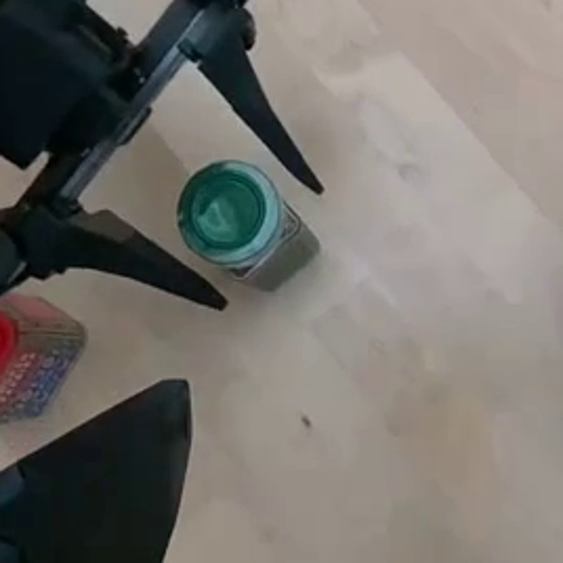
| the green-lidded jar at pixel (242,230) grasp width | 41 millimeters. |
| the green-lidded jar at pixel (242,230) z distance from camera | 289 millimeters. |
